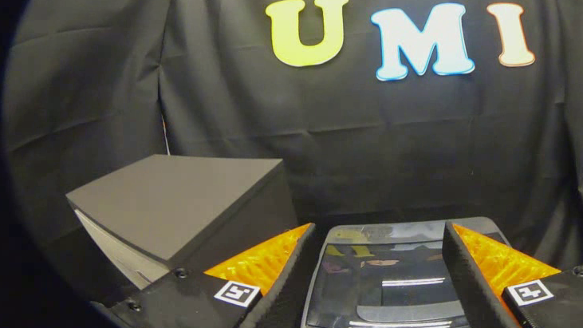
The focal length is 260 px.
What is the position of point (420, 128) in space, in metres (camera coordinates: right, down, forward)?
(0.440, -0.134, 0.809)

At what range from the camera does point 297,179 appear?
1.042m

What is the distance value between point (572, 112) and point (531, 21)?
433 millimetres

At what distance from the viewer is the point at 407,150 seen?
851 mm

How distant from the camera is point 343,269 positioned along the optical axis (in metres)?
0.468

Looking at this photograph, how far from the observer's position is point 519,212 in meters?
0.755

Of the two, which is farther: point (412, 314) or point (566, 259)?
point (566, 259)

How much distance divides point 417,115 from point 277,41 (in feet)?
2.007

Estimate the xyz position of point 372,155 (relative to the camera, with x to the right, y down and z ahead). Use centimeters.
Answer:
(28.9, -3.4, 91.0)

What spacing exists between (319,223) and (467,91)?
2.711 ft

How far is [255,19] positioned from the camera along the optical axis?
88.3 cm

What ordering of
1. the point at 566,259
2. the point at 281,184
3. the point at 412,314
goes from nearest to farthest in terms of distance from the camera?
1. the point at 412,314
2. the point at 281,184
3. the point at 566,259

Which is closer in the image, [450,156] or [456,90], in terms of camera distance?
[456,90]

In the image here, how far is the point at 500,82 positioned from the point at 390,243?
73.6 cm

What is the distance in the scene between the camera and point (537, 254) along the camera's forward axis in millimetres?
704

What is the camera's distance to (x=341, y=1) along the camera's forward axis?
2.550ft

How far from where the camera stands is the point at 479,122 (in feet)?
2.342

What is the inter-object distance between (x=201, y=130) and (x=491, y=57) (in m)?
1.136

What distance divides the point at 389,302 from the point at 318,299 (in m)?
0.122

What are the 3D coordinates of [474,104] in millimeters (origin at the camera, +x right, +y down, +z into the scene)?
(611, -222, 701)

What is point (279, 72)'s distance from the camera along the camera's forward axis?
0.936 metres

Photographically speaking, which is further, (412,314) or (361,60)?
(361,60)

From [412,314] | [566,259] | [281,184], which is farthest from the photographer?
[566,259]
